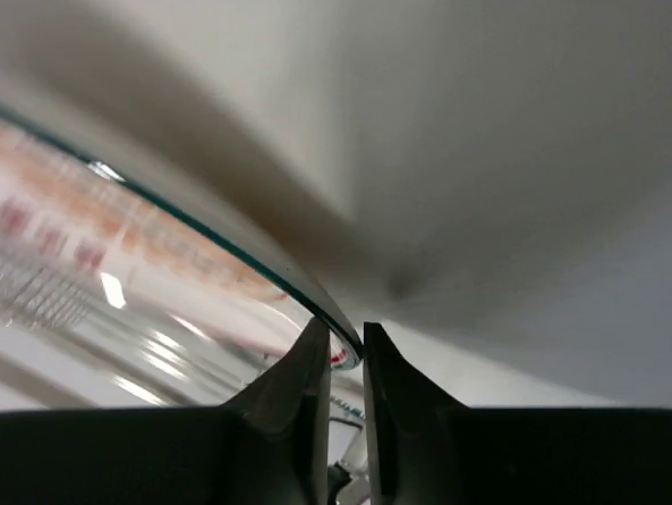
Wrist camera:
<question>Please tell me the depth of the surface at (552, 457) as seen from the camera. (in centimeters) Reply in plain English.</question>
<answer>The surface at (552, 457) has a depth from the camera of 3.0 cm.</answer>
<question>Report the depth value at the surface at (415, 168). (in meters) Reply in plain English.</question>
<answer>The surface at (415, 168) sits 0.078 m from the camera.</answer>
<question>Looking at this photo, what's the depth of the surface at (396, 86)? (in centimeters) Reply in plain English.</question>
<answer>From where the picture was taken, the surface at (396, 86) is about 6.5 cm away.</answer>
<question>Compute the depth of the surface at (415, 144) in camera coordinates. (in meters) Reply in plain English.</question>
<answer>The range from the camera to the surface at (415, 144) is 0.073 m.</answer>
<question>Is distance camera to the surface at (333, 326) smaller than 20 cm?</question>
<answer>Yes.</answer>
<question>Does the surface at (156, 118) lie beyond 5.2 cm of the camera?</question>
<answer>Yes.</answer>
